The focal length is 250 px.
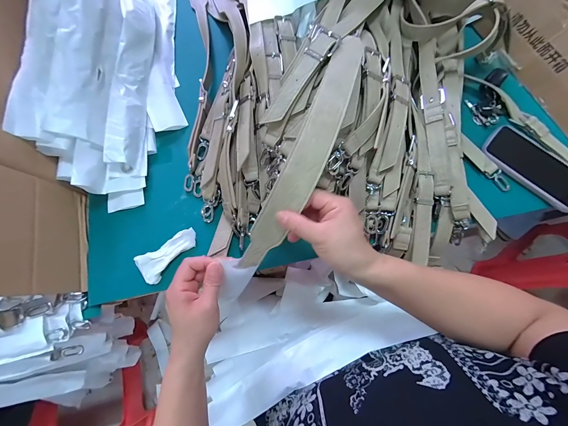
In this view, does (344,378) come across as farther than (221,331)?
No

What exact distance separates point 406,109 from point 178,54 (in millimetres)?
470

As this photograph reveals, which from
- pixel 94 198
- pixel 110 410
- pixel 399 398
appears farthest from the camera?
pixel 110 410

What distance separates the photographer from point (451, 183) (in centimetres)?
39.8

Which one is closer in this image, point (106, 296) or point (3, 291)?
point (3, 291)

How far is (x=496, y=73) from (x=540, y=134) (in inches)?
6.63

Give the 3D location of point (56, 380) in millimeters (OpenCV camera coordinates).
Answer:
(-424, 313, 477)

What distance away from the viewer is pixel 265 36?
0.439 meters

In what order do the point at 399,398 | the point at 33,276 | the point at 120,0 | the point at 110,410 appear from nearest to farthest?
the point at 399,398
the point at 33,276
the point at 120,0
the point at 110,410

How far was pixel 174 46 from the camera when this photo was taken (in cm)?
54.4

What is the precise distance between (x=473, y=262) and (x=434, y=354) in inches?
43.54

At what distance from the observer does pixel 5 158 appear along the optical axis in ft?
1.106

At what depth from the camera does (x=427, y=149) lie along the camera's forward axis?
16.00 inches

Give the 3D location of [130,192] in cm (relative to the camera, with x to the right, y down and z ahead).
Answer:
(-25.7, -3.4, 42.6)

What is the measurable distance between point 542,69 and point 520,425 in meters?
0.650

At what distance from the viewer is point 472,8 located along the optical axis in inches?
16.12

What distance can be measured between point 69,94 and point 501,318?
2.068ft

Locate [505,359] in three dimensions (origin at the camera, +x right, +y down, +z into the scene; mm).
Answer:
(194, 128, 222)

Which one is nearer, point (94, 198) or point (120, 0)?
point (94, 198)

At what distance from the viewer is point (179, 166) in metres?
0.446

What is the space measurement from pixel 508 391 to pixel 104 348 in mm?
614

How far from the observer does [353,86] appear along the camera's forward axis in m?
0.329

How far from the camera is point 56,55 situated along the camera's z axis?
38.1cm
